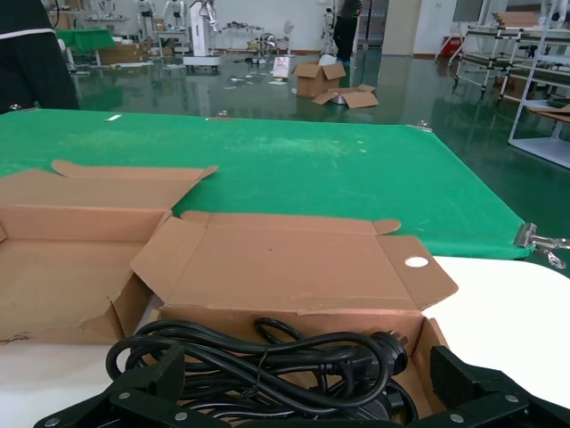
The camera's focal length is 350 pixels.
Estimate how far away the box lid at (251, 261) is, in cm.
35.7
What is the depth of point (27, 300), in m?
0.375
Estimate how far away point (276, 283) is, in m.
0.349
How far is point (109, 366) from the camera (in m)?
0.223
